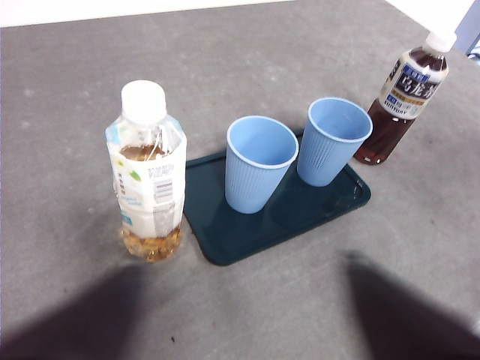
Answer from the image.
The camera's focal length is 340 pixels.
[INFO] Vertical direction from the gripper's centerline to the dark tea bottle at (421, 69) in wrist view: Up.
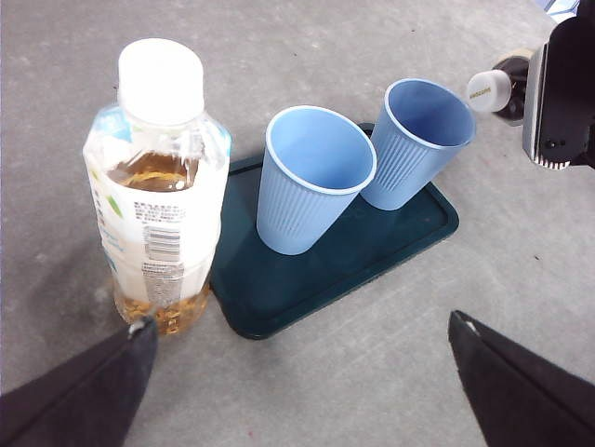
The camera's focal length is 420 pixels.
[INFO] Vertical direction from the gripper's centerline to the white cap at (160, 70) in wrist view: Up.
